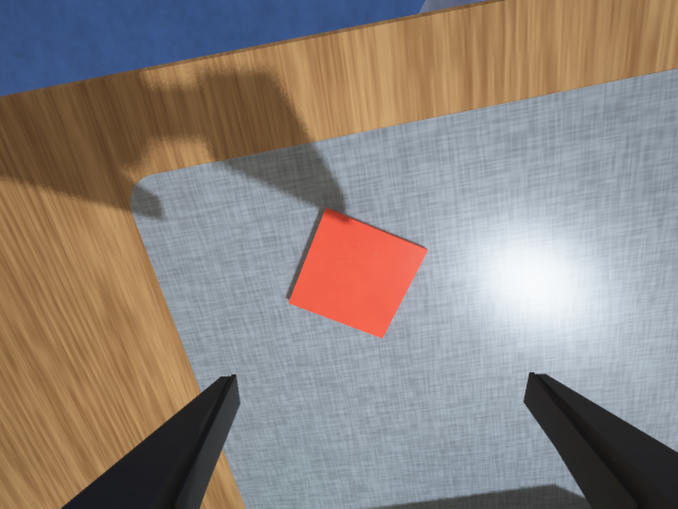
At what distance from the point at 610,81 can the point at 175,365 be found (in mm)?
271

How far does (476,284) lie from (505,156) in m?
0.067

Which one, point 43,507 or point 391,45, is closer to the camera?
point 391,45

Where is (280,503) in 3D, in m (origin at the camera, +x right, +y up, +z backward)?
(-0.042, -0.178, -0.233)

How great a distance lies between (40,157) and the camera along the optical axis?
163mm

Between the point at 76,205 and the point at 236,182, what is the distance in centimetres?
8.7

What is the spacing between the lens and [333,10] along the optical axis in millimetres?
843

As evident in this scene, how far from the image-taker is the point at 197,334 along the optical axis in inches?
7.55

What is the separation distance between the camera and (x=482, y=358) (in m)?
0.191

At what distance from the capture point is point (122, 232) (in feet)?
0.571

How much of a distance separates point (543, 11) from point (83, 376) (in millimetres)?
314

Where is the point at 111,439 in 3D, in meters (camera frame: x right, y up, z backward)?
(-0.154, -0.125, -0.220)

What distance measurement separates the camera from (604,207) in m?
0.162

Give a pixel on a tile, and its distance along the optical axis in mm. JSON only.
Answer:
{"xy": [356, 274], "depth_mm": 173}

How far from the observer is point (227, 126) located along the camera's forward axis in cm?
15.6

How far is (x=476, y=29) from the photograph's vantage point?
0.460ft

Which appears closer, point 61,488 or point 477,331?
point 477,331

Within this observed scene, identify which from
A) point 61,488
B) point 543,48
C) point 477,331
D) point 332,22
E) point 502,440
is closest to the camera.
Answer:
point 543,48
